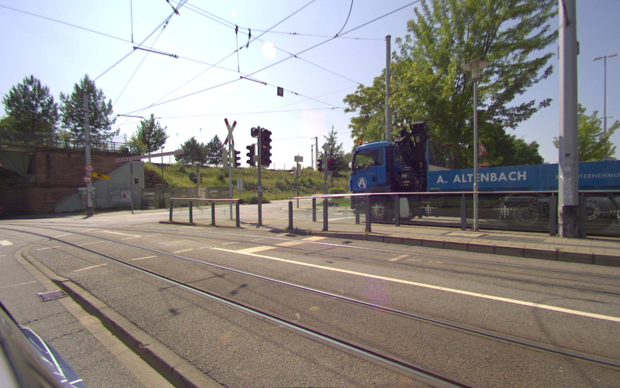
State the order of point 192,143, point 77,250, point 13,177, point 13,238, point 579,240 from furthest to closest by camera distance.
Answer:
point 192,143, point 13,177, point 13,238, point 77,250, point 579,240

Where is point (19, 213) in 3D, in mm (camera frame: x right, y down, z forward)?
(-24922, 1786, 28147)

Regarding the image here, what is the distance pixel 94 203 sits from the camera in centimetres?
3121

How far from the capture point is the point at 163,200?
32.6 m

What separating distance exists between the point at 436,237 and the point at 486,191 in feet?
10.4

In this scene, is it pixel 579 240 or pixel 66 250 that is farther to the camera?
pixel 66 250

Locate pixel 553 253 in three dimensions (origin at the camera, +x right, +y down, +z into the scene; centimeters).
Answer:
(445, 105, 577)

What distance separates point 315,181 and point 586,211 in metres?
62.7

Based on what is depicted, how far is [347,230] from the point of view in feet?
31.7

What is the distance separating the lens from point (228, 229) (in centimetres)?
1241

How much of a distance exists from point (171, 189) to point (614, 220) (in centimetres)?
3802

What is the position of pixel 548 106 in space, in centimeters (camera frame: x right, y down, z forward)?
(936, -322, 1240)

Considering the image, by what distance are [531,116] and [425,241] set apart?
27.4 ft

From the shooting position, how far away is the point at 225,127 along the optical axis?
14.4 meters

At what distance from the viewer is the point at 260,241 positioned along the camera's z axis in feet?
30.0

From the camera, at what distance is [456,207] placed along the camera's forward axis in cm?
1116

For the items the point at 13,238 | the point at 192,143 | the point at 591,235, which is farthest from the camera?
the point at 192,143

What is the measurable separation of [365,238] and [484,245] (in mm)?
2824

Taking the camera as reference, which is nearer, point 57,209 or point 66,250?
point 66,250

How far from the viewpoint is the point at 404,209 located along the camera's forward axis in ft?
36.7

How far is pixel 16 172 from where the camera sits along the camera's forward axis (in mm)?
27392

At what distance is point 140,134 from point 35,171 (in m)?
22.7

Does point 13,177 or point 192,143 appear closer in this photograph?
point 13,177
